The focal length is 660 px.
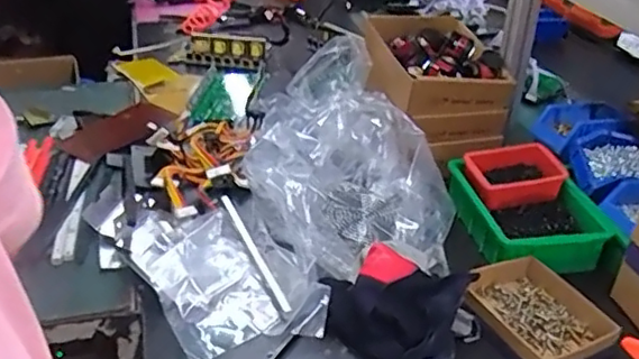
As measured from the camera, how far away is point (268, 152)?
109.2cm

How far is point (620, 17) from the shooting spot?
0.87 meters

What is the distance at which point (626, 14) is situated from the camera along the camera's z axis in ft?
2.80

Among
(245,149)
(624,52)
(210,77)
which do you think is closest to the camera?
(245,149)

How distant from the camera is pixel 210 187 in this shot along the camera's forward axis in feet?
3.51

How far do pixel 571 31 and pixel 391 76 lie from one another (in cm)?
87.8

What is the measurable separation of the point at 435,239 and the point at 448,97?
24.2 centimetres

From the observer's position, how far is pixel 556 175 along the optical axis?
3.310 ft

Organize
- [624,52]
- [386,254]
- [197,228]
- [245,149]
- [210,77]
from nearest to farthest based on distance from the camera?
1. [386,254]
2. [197,228]
3. [245,149]
4. [210,77]
5. [624,52]

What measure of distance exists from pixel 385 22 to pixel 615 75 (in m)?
0.75

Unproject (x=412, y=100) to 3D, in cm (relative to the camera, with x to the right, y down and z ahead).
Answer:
(15.1, -12.8, 106.3)

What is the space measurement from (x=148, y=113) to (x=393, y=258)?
67.2cm

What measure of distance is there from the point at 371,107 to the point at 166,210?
38.0 centimetres

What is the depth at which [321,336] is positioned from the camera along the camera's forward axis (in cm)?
82.2

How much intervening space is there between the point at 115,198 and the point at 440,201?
498mm

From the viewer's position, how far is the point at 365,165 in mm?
1088

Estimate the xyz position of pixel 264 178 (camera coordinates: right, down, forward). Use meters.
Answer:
(-0.077, -0.001, 0.931)

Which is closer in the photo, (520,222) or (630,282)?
(630,282)

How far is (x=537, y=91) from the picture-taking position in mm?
1425

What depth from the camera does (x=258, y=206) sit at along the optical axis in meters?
1.03

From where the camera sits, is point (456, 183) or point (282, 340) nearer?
point (282, 340)

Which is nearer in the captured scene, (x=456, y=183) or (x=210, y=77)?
(x=456, y=183)

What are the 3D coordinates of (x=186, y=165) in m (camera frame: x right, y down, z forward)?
(-0.220, -0.023, 1.113)
